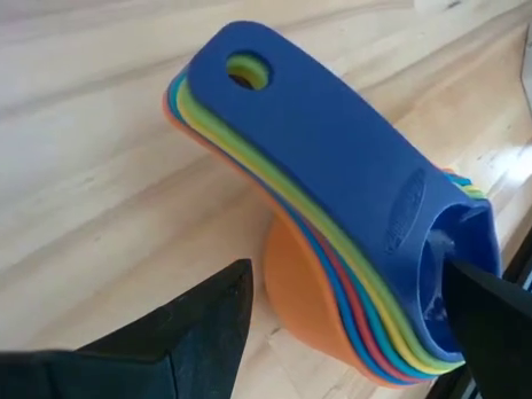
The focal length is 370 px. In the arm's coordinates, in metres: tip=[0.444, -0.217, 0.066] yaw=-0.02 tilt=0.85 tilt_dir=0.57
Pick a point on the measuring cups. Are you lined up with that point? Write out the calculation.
Measuring cups: at (343, 229)
Going straight down, the gripper lands at: (350, 270)
Error right in the image ≈ -0.013 m
Error up in the image ≈ 0.012 m
Image right, in the arm's axes = (cos(yaw), sin(yaw)) = (cos(-0.02), sin(-0.02)) = (1.000, -0.020)
Image up, in the arm's axes = (-sin(yaw), cos(yaw)) = (0.020, 1.000)
Move = error right × image right + error up × image up = -0.013 × (1.000, -0.020) + 0.012 × (0.020, 1.000) = (-0.013, 0.012) m
Goal = tip + move = (0.444, -0.217) + (-0.013, 0.012) = (0.431, -0.205) m
Length of the move = √((-0.013)² + 0.012²) = 0.018 m
Lined up (within 0.02 m)? 0.018 < 0.02, so yes
